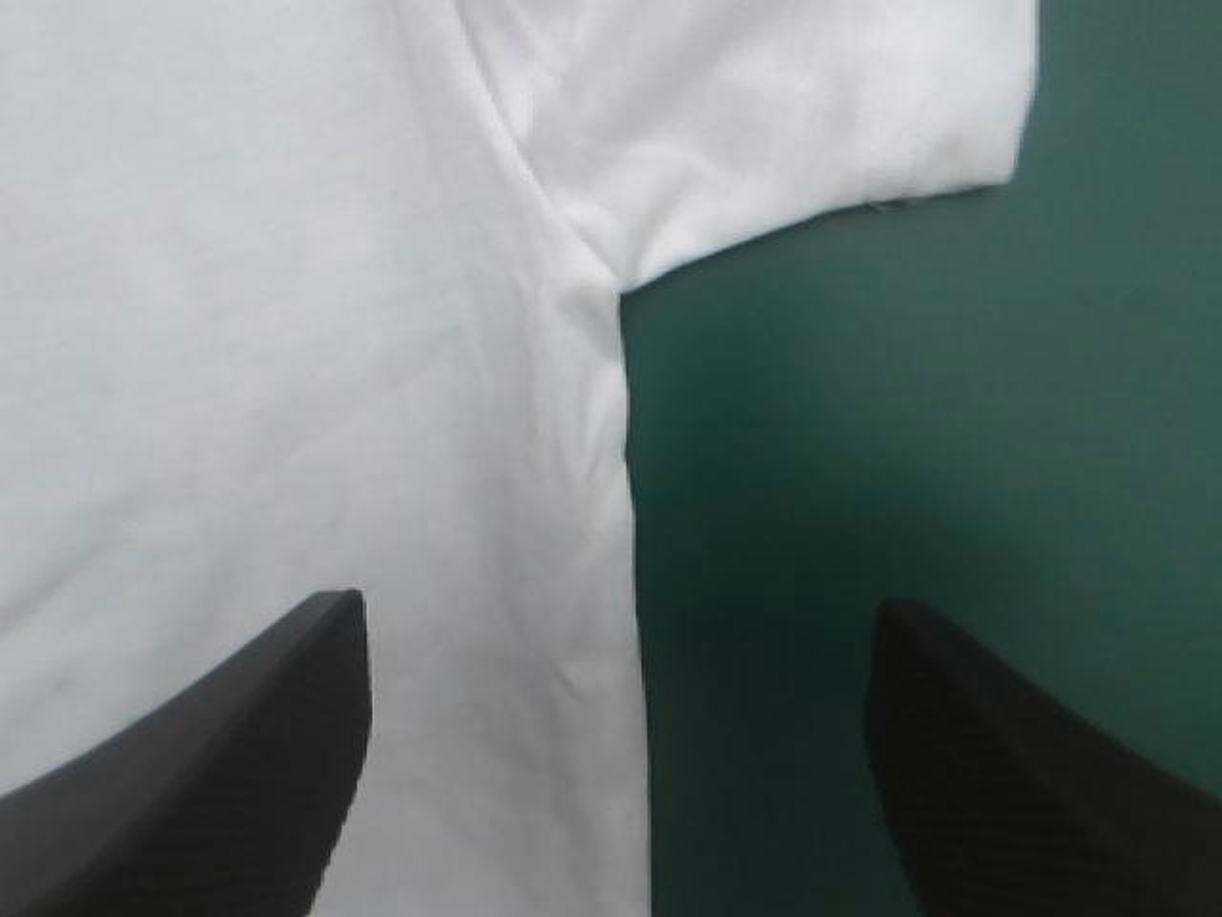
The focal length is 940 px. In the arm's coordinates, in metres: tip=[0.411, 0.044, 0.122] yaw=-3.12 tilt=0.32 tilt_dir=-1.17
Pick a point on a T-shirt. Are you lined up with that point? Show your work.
T-shirt: at (325, 243)
Spot straight below the gripper: (642, 592)
Error right in the picture ≈ -0.054 m
Error up in the picture ≈ 0.057 m
Picture right, in the arm's axes = (cos(yaw), sin(yaw)) = (cos(-3.12), sin(-3.12)) = (-1.000, -0.022)
Picture up, in the arm's axes = (-sin(yaw), cos(yaw)) = (0.022, -1.000)
Move = error right × picture right + error up × picture up = -0.054 × (-1.000, -0.022) + 0.057 × (0.022, -1.000) = (0.055, -0.056) m
Goal = tip + move = (0.411, 0.044) + (0.055, -0.056) = (0.466, -0.012) m
Distance to move = √(0.055² + (-0.056)²) = 0.078 m
Lined up (within 0.02 m)? 0.078 ≥ 0.02, so no
